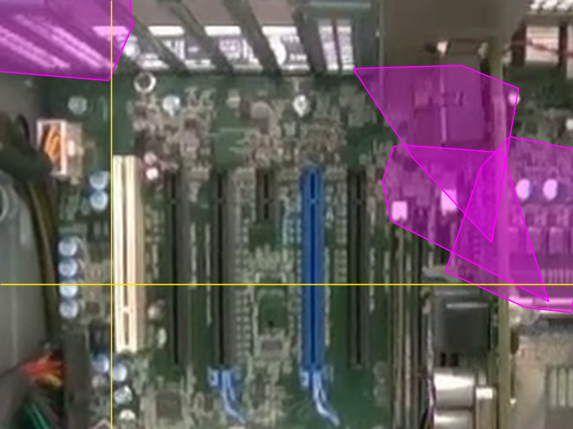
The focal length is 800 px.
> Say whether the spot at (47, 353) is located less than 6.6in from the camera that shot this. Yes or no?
No.
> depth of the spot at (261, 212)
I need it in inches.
14.2
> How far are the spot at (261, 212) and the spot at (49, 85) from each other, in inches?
4.4
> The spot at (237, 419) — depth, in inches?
14.3
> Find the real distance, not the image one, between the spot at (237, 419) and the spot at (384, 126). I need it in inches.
5.9
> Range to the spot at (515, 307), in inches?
13.8
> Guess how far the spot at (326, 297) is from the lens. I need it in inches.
14.2
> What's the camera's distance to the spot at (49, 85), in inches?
14.9
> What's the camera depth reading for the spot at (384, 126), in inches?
14.3
